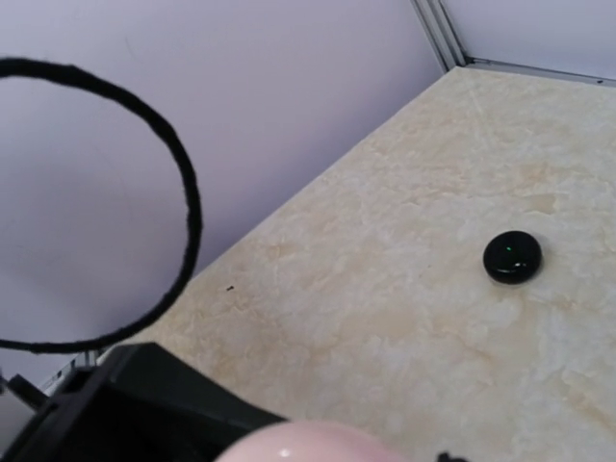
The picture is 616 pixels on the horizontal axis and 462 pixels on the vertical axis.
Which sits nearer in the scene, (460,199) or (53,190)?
(460,199)

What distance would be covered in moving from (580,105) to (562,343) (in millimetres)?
312

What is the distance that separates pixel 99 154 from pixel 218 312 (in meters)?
0.27

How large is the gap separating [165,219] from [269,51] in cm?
28.2

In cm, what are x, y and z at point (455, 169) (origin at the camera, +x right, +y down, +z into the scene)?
(17.3, -7.0, 54.1)

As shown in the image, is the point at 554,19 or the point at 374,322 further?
the point at 554,19

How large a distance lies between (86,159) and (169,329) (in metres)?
0.25

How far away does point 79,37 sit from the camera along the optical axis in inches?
22.14

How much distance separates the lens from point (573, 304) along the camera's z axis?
1.114 feet

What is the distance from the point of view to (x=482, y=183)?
19.64 inches

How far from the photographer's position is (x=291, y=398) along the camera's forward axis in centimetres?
42.3

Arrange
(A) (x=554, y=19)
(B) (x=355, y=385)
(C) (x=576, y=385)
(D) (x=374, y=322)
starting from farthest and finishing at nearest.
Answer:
(A) (x=554, y=19) > (D) (x=374, y=322) > (B) (x=355, y=385) > (C) (x=576, y=385)

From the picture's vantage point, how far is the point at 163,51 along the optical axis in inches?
24.09

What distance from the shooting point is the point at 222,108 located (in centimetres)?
67.1

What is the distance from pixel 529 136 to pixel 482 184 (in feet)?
0.28

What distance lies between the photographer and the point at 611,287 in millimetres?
330

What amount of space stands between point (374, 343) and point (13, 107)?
51.7 centimetres

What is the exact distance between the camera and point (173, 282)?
732mm

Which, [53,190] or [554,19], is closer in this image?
[554,19]

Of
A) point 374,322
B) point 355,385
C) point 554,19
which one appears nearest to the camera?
point 355,385

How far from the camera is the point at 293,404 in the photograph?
0.42 metres

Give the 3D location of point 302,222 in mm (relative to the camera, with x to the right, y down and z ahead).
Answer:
(-1, -11, 634)

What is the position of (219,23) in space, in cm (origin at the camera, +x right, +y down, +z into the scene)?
(-11.2, -28.1, 62.9)
